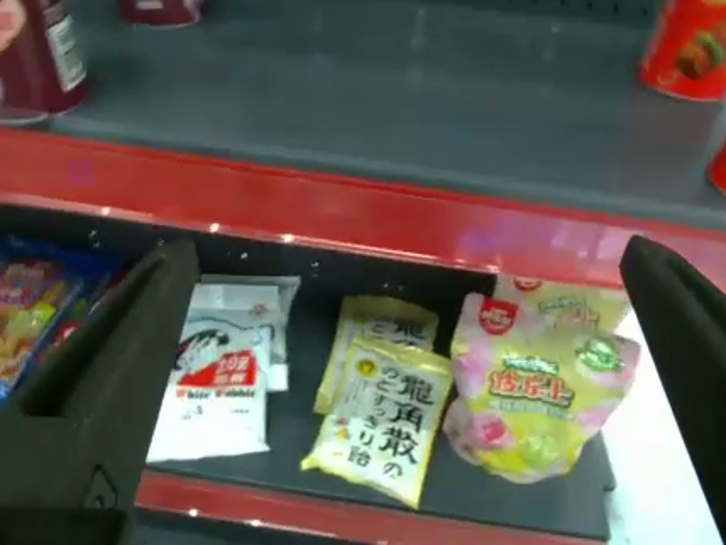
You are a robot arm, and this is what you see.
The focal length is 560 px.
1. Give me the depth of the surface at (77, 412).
Approx. 7.8 cm
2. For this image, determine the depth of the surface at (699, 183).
Approx. 31.2 cm
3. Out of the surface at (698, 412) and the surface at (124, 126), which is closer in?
The surface at (698, 412)
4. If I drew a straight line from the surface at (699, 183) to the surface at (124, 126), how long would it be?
Approx. 32.2 cm
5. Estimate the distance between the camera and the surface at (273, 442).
Approx. 62.6 cm
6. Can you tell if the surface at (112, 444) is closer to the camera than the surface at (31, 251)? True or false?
True
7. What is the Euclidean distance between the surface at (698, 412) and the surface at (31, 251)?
Approx. 84.4 cm
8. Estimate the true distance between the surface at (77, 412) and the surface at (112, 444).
Approx. 0.9 cm
